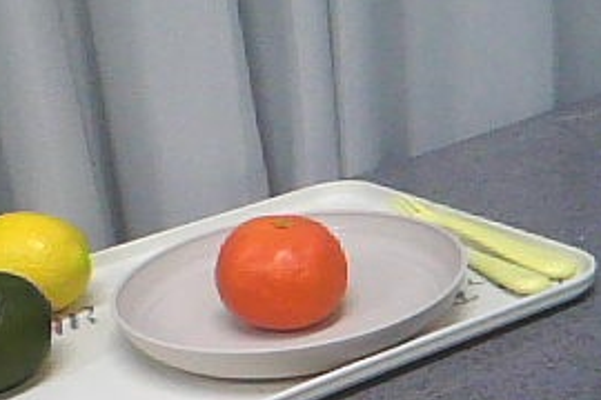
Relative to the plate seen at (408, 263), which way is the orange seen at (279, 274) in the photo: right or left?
Left
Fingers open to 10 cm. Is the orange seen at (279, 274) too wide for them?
No
